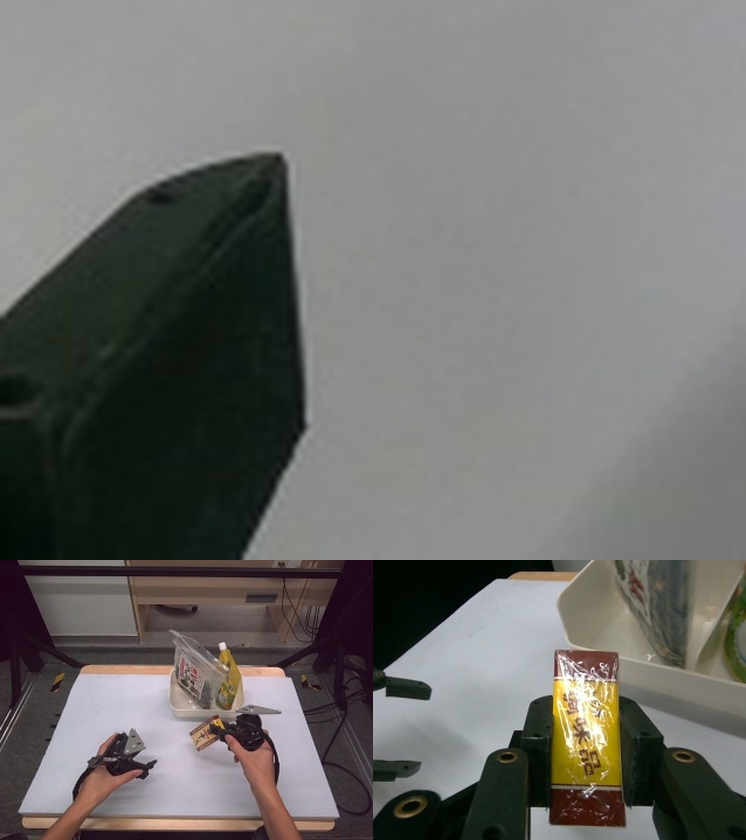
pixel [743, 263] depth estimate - 15.6 cm
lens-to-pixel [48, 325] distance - 7.9 cm
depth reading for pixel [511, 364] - 16.4 cm
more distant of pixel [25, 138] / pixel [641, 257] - pixel [25, 138]
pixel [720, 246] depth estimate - 15.8 cm
